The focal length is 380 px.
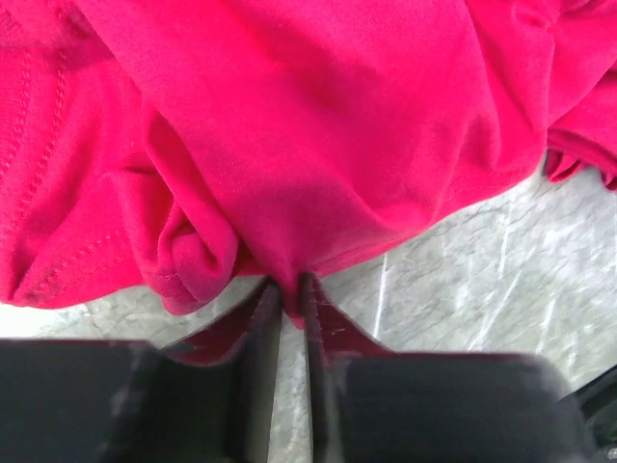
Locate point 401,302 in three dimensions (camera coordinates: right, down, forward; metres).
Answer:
(0.047, 0.034, 0.189)

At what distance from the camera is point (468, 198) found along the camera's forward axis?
15.6 cm

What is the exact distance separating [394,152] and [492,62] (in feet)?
0.161

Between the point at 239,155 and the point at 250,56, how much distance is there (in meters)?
0.028

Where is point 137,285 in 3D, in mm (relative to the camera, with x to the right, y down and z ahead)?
(-64, 20, 141)

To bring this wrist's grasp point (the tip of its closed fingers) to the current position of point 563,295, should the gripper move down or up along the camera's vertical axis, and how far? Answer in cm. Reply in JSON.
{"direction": "down", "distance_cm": 2.1}

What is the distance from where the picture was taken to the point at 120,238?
0.120 meters

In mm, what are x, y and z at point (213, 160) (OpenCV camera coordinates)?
(-26, -21, 106)

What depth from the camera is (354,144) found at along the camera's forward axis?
0.126 meters

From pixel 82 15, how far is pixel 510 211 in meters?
0.201

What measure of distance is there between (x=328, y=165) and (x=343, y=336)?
0.191 feet

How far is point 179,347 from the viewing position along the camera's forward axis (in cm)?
7.5

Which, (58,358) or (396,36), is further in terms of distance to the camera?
(396,36)

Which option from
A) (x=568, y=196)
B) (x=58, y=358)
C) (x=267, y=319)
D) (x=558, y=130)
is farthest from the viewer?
(x=568, y=196)

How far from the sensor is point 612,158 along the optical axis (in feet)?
0.576

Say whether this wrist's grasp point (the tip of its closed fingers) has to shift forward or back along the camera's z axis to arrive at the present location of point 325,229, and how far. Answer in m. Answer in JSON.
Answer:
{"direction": "back", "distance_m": 0.024}

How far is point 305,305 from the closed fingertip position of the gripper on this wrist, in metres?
0.030

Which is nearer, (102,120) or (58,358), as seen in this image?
(58,358)

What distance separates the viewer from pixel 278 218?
118mm

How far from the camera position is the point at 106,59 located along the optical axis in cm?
11.2

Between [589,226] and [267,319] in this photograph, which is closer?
[267,319]

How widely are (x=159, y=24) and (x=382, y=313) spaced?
150 mm

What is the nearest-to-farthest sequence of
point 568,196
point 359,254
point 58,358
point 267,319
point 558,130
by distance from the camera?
point 58,358 → point 267,319 → point 359,254 → point 558,130 → point 568,196

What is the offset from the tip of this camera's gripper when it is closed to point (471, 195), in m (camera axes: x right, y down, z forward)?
(0.074, -0.034, 0.006)

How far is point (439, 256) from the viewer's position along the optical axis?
19.0cm

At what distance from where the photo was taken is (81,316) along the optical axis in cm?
13.7

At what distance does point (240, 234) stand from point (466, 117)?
86mm
